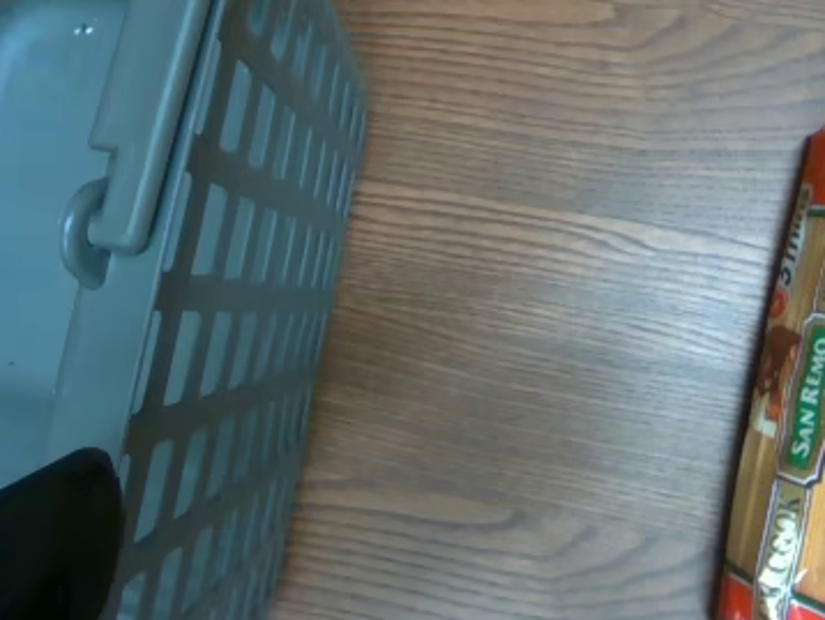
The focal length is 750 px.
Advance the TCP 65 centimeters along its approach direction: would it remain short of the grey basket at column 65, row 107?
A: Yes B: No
B
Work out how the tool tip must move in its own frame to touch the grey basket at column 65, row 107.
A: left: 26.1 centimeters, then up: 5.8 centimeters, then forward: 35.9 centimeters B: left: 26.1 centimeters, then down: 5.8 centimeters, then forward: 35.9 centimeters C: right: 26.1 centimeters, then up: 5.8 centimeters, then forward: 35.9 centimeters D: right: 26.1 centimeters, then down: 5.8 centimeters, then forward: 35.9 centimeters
B
